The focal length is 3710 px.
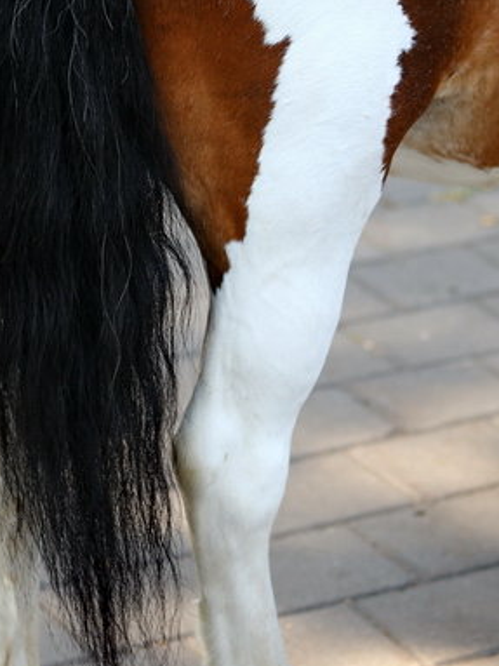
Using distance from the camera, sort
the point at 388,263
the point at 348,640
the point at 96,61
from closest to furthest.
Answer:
the point at 96,61 → the point at 348,640 → the point at 388,263

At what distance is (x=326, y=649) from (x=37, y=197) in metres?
1.73

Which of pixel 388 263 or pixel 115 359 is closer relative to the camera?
pixel 115 359

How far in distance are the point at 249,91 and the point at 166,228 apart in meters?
0.20

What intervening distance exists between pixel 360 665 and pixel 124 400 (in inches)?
55.9

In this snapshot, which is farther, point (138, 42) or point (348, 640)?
point (348, 640)

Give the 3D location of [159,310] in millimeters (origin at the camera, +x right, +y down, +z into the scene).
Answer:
(-112, -28, 4607)

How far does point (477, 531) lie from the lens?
666 centimetres

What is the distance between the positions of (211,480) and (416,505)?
2052mm

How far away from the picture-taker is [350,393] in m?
7.56

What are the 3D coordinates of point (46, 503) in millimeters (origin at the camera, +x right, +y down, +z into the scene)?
(-254, 213, 4646)

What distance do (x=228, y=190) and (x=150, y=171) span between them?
0.46 ft

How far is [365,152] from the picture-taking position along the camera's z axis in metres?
4.67

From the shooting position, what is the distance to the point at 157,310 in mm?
4603

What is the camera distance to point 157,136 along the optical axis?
451 centimetres

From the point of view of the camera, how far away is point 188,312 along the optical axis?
4611mm

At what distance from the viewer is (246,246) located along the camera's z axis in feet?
15.2

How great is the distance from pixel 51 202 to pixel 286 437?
54 centimetres

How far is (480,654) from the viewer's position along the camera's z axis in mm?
6000

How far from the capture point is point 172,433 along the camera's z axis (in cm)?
485

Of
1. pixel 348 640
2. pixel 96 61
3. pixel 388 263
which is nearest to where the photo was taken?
pixel 96 61

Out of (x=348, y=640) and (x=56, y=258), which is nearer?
(x=56, y=258)

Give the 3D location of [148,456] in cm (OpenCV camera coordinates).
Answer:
(-13, 16, 471)
